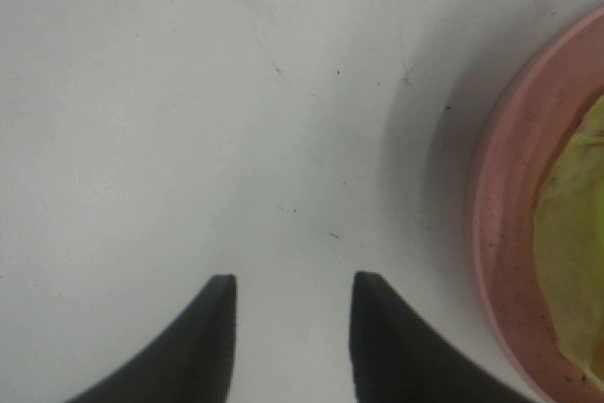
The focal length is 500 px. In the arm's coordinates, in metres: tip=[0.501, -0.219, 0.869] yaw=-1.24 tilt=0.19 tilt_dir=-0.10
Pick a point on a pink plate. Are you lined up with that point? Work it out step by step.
Pink plate: at (540, 112)
Spot straight below the gripper: (267, 195)
Gap right in the image ≈ 0.130 m
Gap up in the image ≈ 0.039 m
Image right, in the arm's axes = (cos(yaw), sin(yaw)) = (cos(-1.24), sin(-1.24)) = (0.325, -0.946)
Image up, in the arm's axes = (-sin(yaw), cos(yaw)) = (0.946, 0.325)
Move = gap right · image right + gap up · image up = 0.130 · (0.325, -0.946) + 0.039 · (0.946, 0.325) = (0.079, -0.110) m
Target = tip + move = (0.501, -0.219) + (0.079, -0.110) = (0.580, -0.329) m
Length of the move = √(0.079² + (-0.110)²) = 0.135 m
Lined up (within 0.02 m)? 0.135 ≥ 0.02, so no
